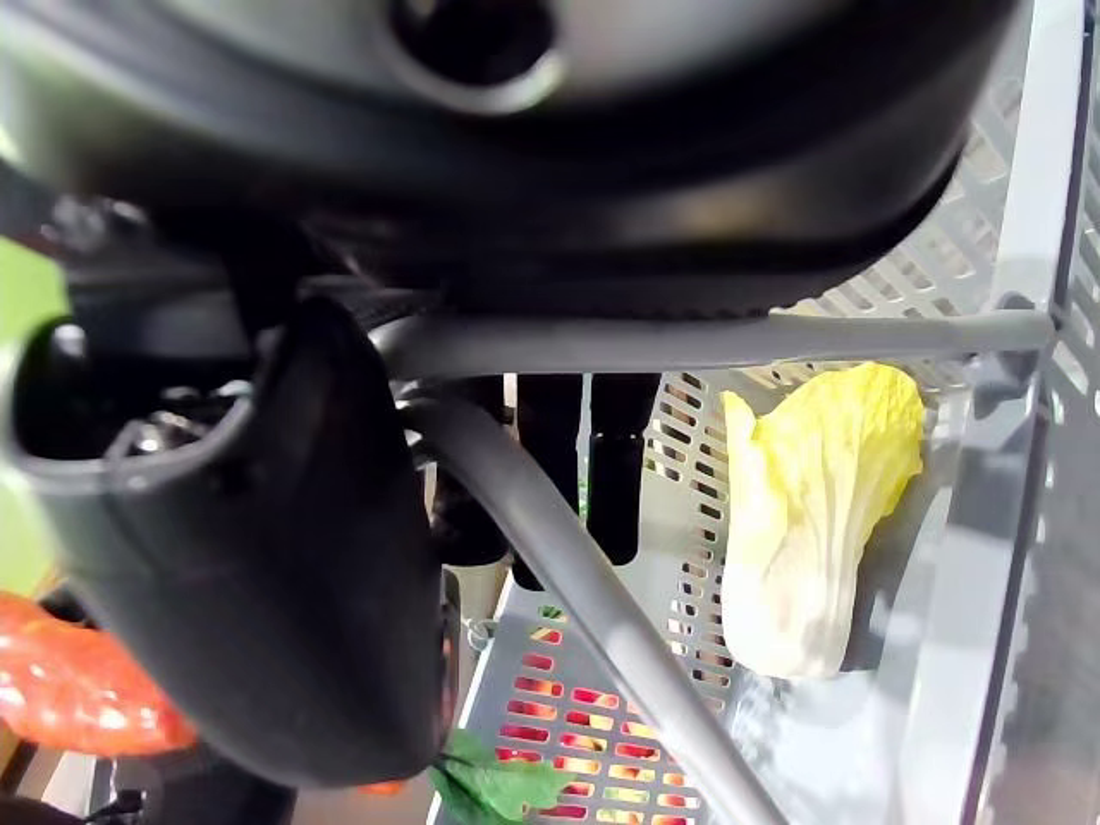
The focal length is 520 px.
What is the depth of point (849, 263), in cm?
6.4
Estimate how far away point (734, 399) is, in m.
0.253
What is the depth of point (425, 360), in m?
0.071
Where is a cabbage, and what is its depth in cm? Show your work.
Position in the image: (827, 464)
Endpoints: (822, 373), (822, 676)
Span in pixels = 676 - 373 = 303 px
Physical span ≈ 14.5 cm
Distance from the camera = focal length * physical span / span in pixels = 520 * 14.5 / 303 = 24.9 cm
